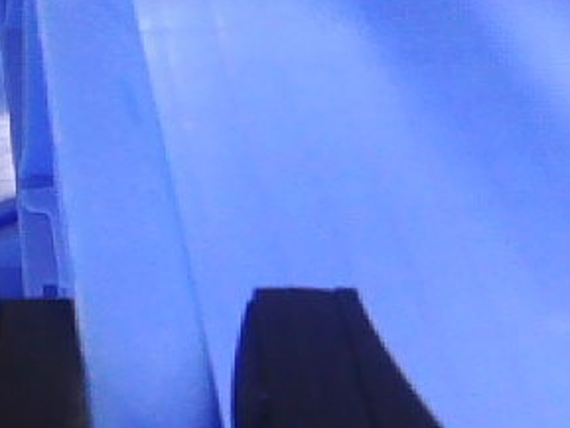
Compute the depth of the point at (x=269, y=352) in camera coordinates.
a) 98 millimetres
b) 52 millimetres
a) 98 millimetres

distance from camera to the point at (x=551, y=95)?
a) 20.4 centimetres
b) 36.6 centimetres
b) 36.6 centimetres

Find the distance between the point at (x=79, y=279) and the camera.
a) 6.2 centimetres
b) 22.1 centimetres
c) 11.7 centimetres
c) 11.7 centimetres

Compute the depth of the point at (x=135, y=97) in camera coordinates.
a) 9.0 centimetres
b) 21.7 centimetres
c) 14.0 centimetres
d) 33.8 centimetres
c) 14.0 centimetres

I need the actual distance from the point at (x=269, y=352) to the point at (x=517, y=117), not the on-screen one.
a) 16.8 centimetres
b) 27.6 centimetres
b) 27.6 centimetres

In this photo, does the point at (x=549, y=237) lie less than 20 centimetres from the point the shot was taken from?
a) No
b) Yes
a) No

